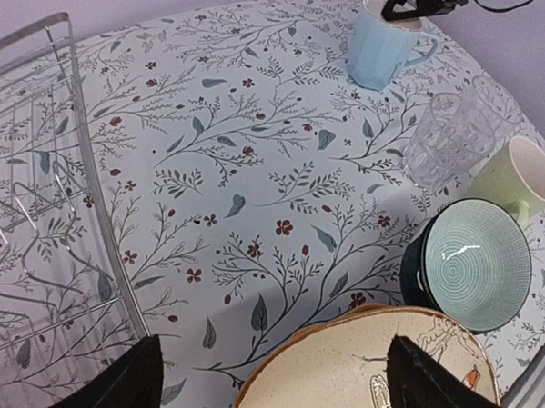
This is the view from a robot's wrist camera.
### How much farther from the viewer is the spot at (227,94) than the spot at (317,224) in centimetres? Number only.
6.8

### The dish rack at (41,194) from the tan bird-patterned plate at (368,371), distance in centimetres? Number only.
35.2

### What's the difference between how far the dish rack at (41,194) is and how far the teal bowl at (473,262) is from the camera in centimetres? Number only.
3.8

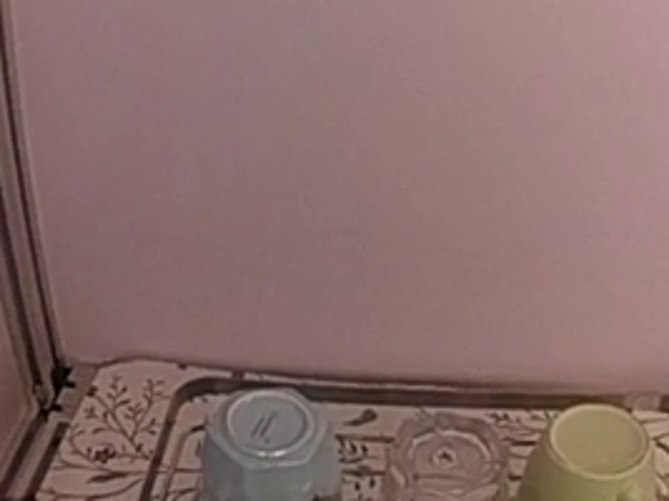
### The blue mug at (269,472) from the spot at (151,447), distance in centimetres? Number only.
21.7

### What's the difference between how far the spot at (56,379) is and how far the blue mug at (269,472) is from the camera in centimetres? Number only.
27.6

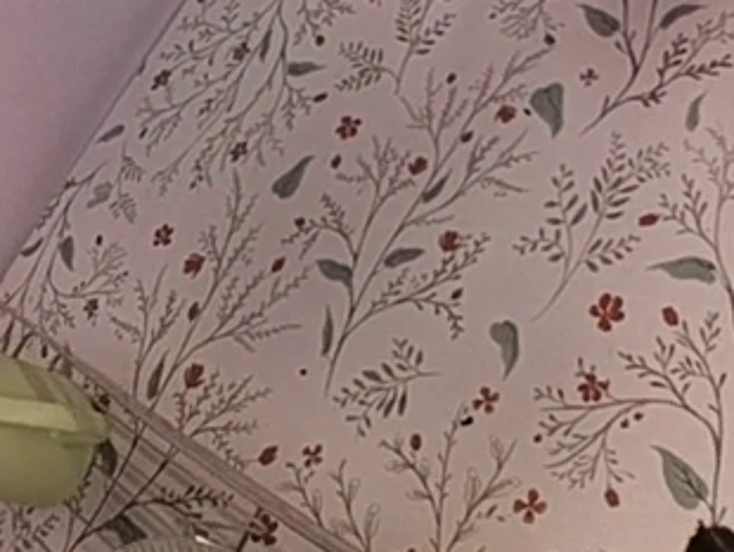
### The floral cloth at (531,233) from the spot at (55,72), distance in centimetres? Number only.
39.9

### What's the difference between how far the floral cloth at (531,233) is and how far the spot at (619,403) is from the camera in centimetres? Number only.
5.4

